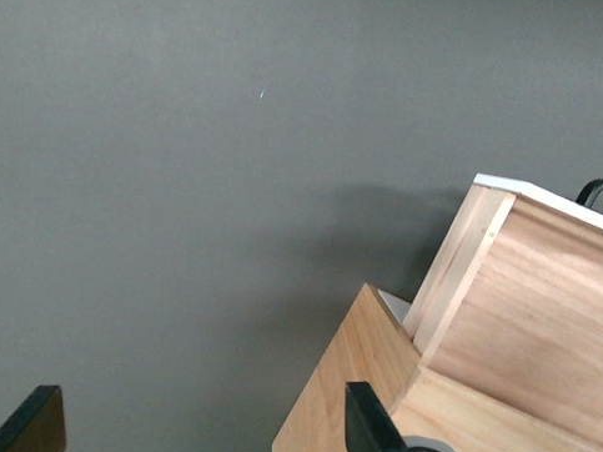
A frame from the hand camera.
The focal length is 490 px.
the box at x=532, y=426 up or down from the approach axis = down
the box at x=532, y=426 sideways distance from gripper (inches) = 9.7 right
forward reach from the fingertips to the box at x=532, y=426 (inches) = 8.4
